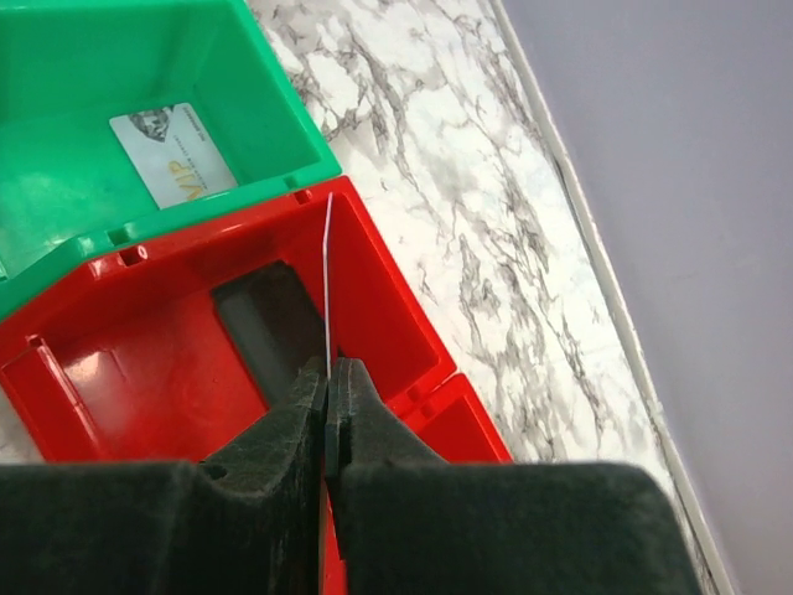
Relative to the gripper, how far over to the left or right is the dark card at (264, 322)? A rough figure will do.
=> left 5cm
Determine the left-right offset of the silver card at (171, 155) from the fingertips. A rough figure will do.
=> left 10cm
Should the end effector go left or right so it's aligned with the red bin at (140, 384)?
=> left
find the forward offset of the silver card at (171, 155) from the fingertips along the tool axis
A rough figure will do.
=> approx. 19cm
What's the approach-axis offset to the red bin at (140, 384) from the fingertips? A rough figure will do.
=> approx. 6cm
